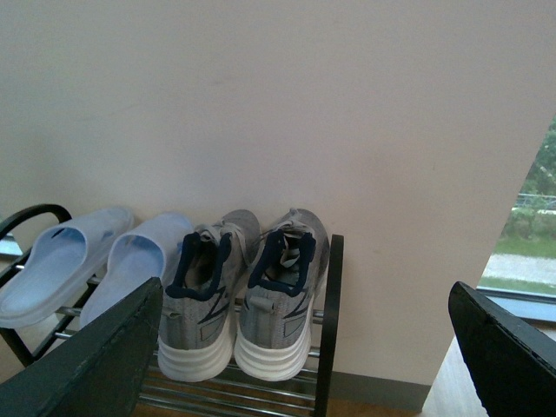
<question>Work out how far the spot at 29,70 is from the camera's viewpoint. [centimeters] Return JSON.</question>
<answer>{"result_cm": 51.7}</answer>
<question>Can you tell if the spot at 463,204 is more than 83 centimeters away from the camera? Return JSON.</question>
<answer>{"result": false}</answer>
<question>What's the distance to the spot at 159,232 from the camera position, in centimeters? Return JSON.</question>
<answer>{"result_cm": 51.0}</answer>
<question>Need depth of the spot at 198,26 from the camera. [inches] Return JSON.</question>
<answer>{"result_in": 17.6}</answer>
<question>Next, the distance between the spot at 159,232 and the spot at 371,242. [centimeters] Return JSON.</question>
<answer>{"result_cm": 33.2}</answer>
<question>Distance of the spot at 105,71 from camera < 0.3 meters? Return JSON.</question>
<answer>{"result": false}</answer>
